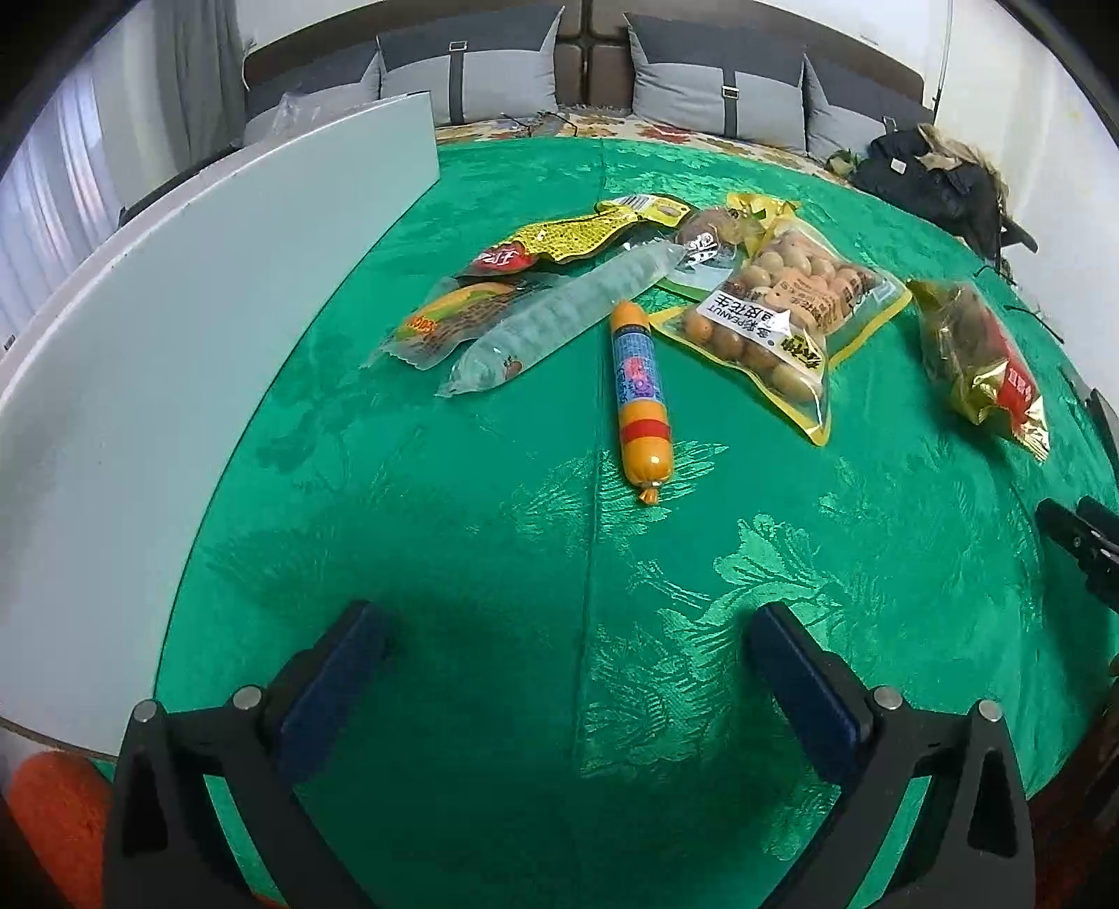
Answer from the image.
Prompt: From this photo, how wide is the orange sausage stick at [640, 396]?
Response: About 1.5 cm

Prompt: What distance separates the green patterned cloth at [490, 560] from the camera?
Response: About 12.3 cm

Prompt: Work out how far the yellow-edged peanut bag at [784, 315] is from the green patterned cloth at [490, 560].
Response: About 15.2 cm

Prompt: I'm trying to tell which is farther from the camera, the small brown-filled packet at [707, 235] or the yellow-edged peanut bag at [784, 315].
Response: The small brown-filled packet

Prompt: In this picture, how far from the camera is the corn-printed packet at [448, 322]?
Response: About 15.7 cm

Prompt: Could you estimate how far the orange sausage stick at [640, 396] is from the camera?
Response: About 14.0 cm

